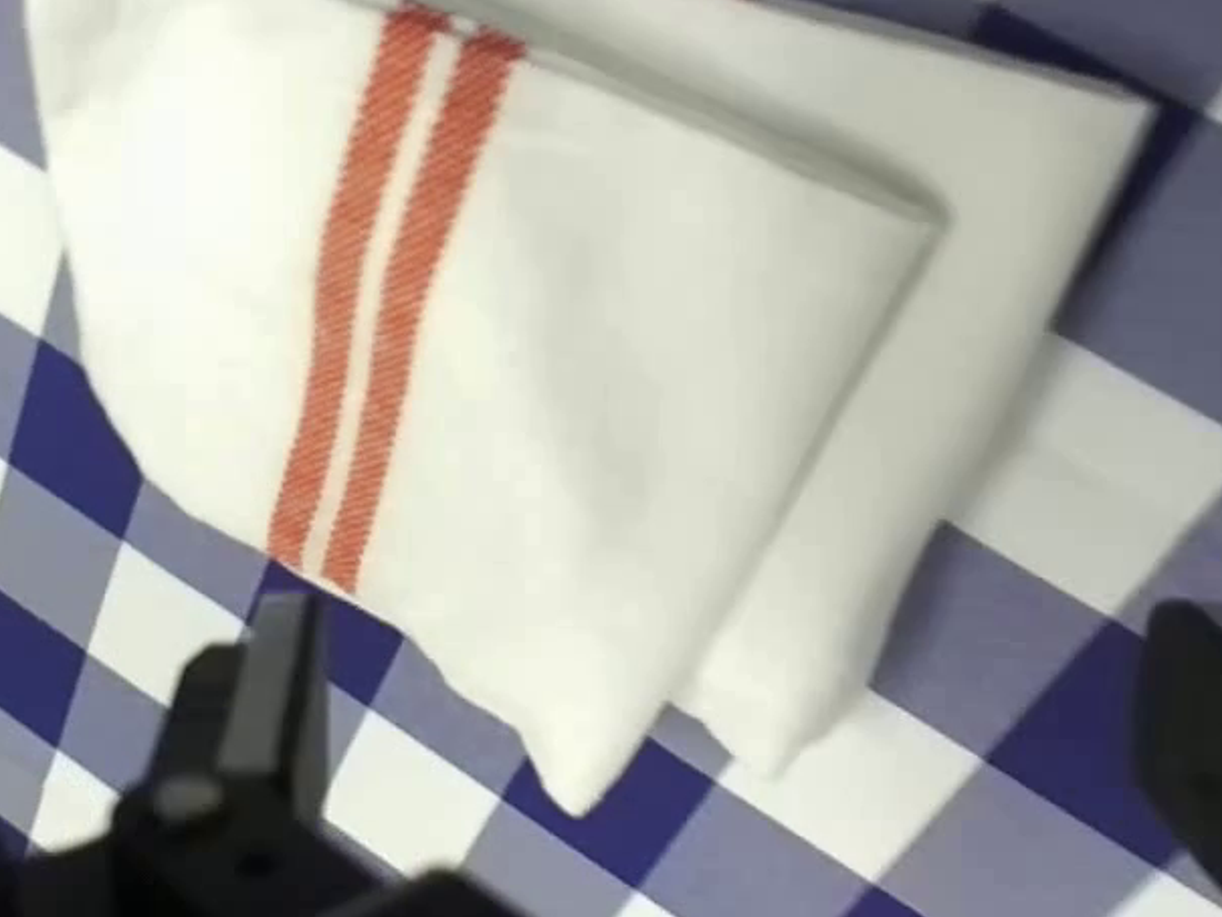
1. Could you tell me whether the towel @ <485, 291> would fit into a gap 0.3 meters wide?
Yes
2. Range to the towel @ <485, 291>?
Roughly 11.4 inches
